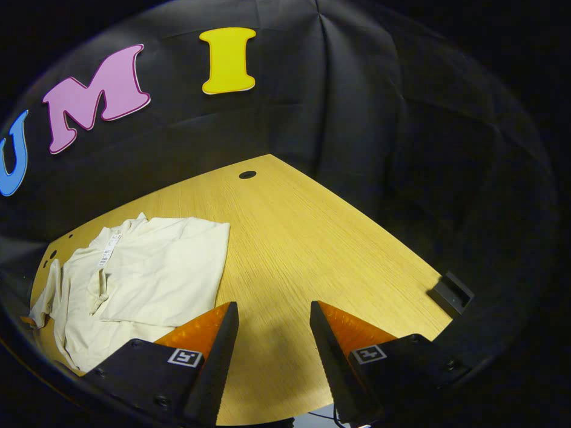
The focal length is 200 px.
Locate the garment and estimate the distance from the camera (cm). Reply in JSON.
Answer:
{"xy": [141, 281], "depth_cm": 24.7}

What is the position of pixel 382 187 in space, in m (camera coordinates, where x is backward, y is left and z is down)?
(-0.622, -0.343, -0.108)

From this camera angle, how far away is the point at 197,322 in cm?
10.3

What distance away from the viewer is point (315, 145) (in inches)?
27.42

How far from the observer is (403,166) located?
0.53m

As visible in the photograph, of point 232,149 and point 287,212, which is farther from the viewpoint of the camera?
point 232,149

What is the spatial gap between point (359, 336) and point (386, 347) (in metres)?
0.03

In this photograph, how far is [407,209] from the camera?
22.43 inches

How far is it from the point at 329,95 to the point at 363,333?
75.4 centimetres

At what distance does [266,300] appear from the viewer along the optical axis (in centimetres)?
23.2

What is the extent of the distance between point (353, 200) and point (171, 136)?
0.67 metres

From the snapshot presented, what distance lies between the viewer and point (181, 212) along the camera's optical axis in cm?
44.2

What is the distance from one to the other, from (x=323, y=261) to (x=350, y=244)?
2.37 inches

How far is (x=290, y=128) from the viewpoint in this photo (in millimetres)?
664

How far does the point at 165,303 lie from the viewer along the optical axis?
0.691ft

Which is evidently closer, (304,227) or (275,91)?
(304,227)

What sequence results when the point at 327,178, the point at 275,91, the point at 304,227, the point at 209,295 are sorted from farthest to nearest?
the point at 327,178 → the point at 275,91 → the point at 304,227 → the point at 209,295

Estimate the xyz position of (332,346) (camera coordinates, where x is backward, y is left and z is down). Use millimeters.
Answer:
(-80, -28, 80)
